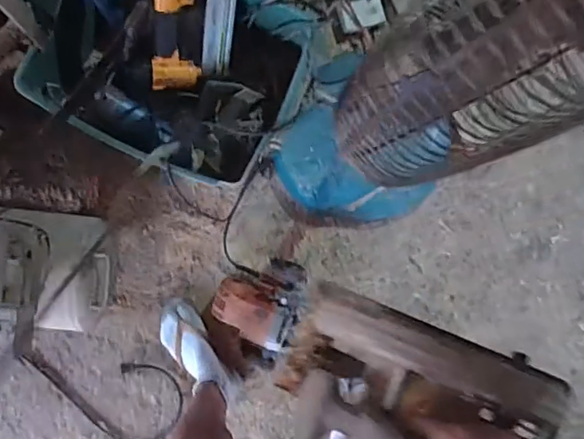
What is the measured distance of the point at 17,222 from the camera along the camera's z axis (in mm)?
988

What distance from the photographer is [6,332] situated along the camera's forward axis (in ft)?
2.983

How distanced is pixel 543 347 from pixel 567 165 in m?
0.434

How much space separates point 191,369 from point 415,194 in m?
0.663

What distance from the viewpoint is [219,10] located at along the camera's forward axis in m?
1.071

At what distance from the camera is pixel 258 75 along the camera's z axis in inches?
46.77

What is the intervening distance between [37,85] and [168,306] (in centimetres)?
57.6

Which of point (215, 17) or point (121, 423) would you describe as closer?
point (215, 17)

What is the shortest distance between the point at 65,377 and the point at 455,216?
1.009m

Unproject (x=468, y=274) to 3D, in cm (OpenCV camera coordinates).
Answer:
(41.7, 13.1, 134.0)

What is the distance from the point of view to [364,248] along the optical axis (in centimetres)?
133.5

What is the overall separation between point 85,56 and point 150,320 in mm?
633

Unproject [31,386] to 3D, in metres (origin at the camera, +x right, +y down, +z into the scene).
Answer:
(-0.618, 0.397, 1.253)

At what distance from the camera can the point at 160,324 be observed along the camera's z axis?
128.3 cm

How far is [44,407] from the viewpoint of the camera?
4.129ft

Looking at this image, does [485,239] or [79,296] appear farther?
[485,239]

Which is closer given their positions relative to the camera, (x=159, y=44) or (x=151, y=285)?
(x=159, y=44)

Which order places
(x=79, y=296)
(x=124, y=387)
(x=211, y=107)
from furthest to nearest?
(x=124, y=387) → (x=211, y=107) → (x=79, y=296)

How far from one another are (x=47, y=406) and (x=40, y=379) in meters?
0.067

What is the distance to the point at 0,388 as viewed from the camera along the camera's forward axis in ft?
4.085

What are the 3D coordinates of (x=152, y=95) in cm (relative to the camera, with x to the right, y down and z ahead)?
(-29.0, -25.8, 111.0)

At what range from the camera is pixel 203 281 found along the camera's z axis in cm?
131.5

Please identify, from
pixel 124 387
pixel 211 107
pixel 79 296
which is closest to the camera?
pixel 79 296
